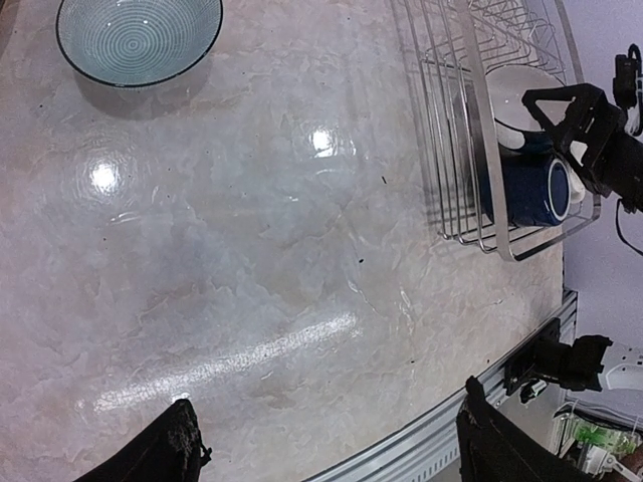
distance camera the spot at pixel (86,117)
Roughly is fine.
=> approx. 8 in
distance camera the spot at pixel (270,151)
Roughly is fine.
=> approx. 11 in
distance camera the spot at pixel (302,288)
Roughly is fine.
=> approx. 12 in
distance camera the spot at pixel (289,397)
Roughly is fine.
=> approx. 12 in
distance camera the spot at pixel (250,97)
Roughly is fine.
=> approx. 11 in
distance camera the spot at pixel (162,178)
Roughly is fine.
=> approx. 10 in
